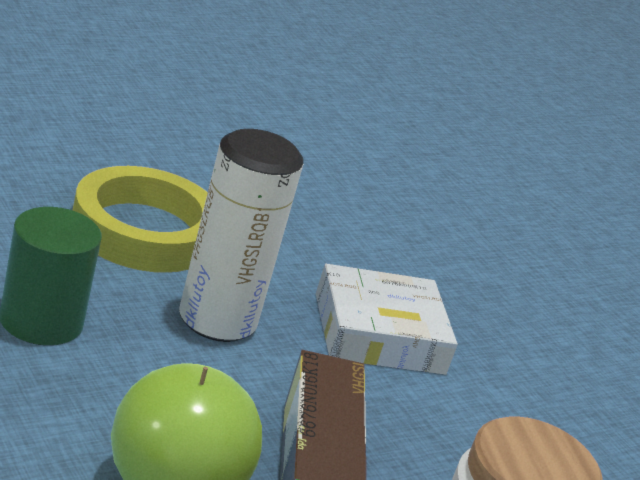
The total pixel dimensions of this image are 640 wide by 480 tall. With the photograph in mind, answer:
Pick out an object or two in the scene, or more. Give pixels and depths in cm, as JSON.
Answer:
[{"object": "box", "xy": [385, 319], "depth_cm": 88.6}, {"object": "can", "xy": [240, 234], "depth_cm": 81.8}]

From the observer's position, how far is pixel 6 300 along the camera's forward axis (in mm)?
808

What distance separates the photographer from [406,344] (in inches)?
34.61

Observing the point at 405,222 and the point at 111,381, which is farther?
the point at 405,222

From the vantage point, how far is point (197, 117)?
1.137 m

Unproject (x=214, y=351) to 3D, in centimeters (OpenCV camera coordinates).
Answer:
(-6.8, 7.2, 85.3)

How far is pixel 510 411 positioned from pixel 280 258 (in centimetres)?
20.7

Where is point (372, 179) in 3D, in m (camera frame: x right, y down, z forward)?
(0.044, -0.051, 1.122)

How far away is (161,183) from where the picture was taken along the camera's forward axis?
97.9cm

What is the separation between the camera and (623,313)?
1.035m

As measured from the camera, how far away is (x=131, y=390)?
2.311ft

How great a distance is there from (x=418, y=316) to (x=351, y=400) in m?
0.144

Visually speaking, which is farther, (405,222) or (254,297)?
(405,222)

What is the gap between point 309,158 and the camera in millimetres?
1125

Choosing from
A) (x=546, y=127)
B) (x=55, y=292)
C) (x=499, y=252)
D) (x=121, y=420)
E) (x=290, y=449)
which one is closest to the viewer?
(x=121, y=420)

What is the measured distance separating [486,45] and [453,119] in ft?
0.768

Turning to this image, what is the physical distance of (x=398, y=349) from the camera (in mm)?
880

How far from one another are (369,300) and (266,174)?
14.7 centimetres
